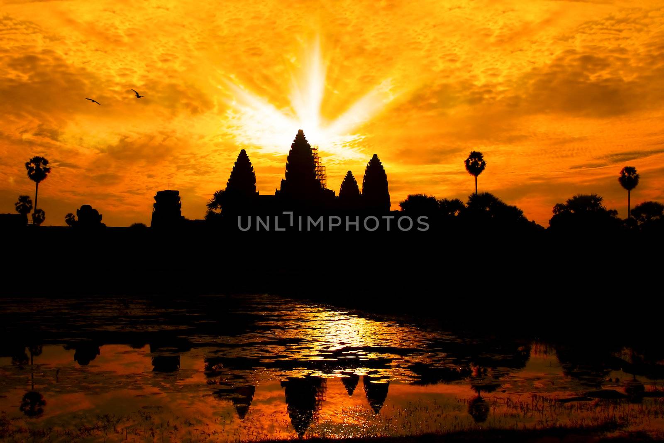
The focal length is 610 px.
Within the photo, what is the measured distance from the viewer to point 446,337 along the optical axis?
1518cm

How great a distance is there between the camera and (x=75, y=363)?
37.9 ft

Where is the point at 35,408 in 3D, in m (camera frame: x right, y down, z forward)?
(-3.98, 2.51, 8.19)

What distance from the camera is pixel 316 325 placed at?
18031 millimetres

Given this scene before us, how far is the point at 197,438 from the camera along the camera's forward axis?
712 cm

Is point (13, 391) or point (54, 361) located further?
point (54, 361)

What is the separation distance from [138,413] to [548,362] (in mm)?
7690

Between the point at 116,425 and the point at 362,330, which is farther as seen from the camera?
the point at 362,330

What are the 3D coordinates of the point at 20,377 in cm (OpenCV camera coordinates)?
(-520, 260, 1020)

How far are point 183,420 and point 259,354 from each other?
477cm

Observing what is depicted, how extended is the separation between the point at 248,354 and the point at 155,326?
18.8 feet

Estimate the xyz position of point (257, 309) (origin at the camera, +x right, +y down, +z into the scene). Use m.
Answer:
(-2.82, 3.31, 22.92)

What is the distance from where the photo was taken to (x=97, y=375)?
34.4 feet

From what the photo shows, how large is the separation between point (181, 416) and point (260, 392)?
1676 millimetres

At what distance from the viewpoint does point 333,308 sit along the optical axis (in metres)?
24.0

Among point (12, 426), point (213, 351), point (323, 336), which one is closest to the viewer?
point (12, 426)

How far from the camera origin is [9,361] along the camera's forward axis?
11586 millimetres

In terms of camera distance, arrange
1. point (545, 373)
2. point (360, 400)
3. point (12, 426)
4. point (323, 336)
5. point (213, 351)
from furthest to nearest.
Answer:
point (323, 336), point (213, 351), point (545, 373), point (360, 400), point (12, 426)

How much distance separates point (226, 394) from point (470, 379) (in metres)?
4.07

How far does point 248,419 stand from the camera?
7930 millimetres

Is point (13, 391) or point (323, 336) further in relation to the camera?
point (323, 336)

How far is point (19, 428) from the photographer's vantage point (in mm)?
7266

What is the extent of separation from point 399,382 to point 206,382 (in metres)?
3.15
